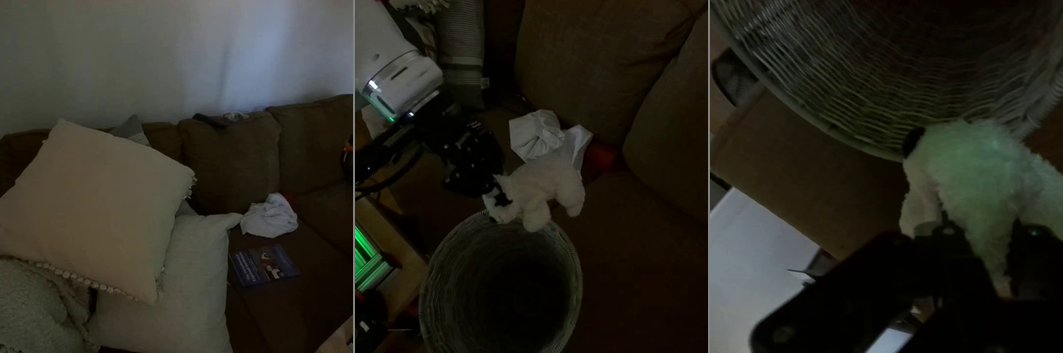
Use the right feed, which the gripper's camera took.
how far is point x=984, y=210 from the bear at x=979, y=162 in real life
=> About 3 cm.
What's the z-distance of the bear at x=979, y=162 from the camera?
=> About 17 cm.
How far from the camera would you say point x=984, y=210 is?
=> About 15 cm.
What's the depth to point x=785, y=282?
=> About 232 cm.
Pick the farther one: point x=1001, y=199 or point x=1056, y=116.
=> Point x=1056, y=116.
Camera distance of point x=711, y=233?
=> About 216 cm.
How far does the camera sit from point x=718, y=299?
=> About 212 cm.
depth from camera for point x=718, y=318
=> About 211 cm.
